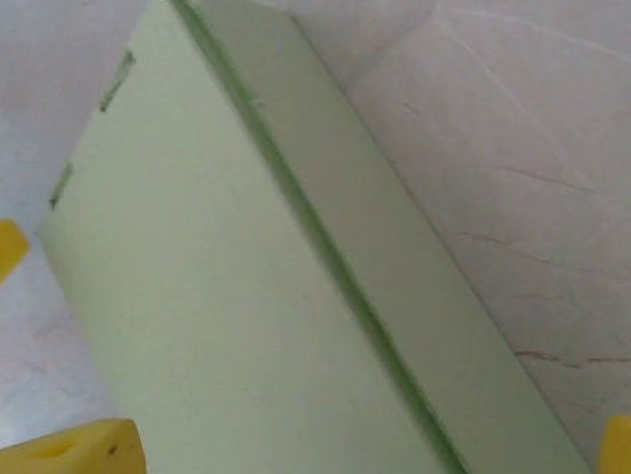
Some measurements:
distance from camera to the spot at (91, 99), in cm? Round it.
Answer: Its depth is about 24 cm.
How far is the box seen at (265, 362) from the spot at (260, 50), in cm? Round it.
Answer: Estimated: 7 cm.
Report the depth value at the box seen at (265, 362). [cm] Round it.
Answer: Somewhere near 13 cm.
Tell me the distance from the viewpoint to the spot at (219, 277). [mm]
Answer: Close to 134 mm.
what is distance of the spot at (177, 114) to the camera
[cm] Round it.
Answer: The camera is 13 cm from the spot at (177, 114).
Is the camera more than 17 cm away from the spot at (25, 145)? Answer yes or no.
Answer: yes
